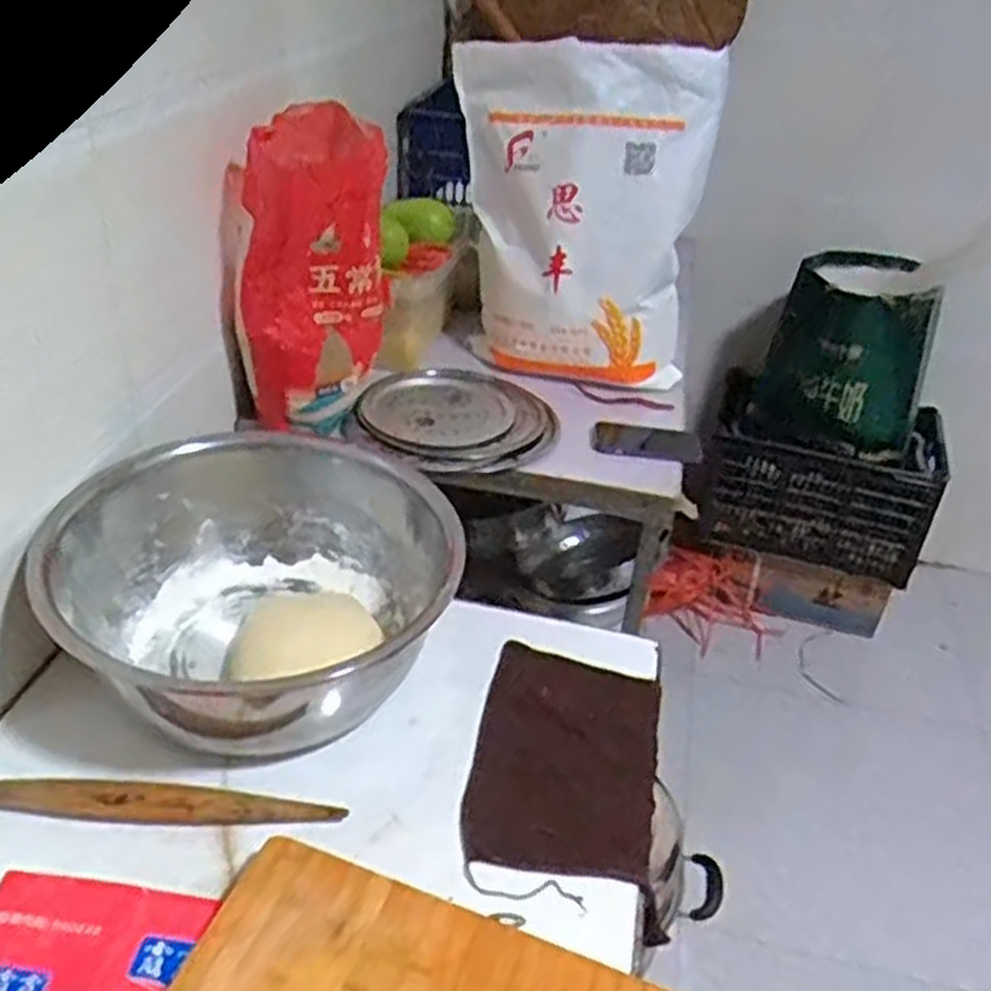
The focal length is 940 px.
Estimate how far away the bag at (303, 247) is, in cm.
121.3
